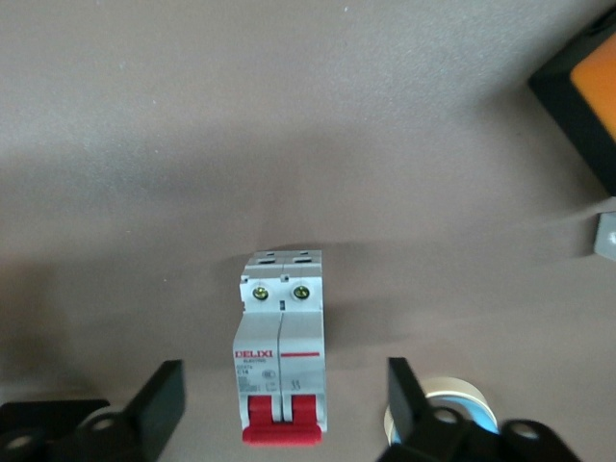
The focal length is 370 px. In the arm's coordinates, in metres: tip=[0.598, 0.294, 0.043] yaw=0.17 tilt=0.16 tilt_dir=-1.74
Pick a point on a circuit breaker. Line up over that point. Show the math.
Circuit breaker: pixel (281, 361)
Spot straight below the gripper: (285, 368)
Gap right in the image ≈ 0.000 m
Gap up in the image ≈ 0.013 m
Image right, in the arm's axes = (cos(yaw), sin(yaw)) = (cos(0.17), sin(0.17)) = (0.986, 0.169)
Image up, in the arm's axes = (-sin(yaw), cos(yaw)) = (-0.169, 0.986)
Move = gap right × image right + gap up × image up = 0.000 × (0.986, 0.169) + 0.013 × (-0.169, 0.986) = (-0.002, 0.013) m
Target = tip + move = (0.598, 0.294) + (-0.002, 0.013) = (0.596, 0.307) m
Length of the move = √((-0.002)² + 0.013²) = 0.013 m
Lined up before the move (within 0.02 m)? 0.013 < 0.02, so yes
